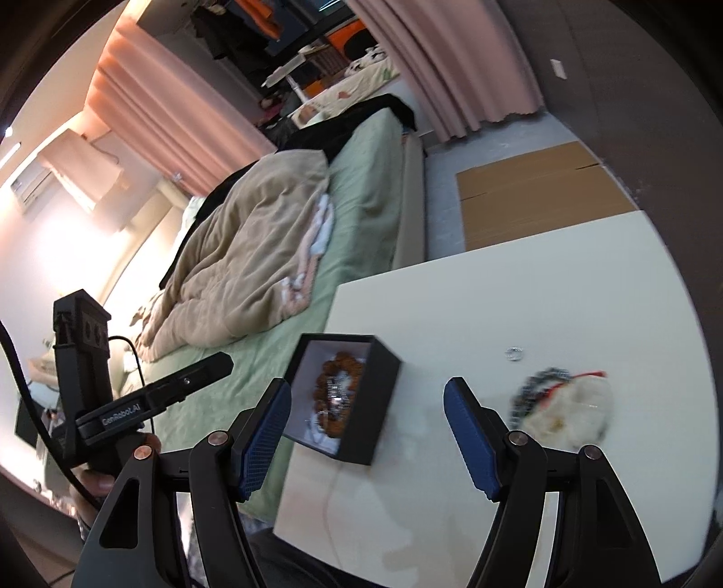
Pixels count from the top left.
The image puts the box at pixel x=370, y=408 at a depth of 10 inches.
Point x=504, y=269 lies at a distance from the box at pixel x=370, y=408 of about 8 inches.
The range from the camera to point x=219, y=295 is 22 inches.
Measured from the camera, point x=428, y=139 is 59 inches away.
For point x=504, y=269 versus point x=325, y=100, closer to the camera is point x=504, y=269.
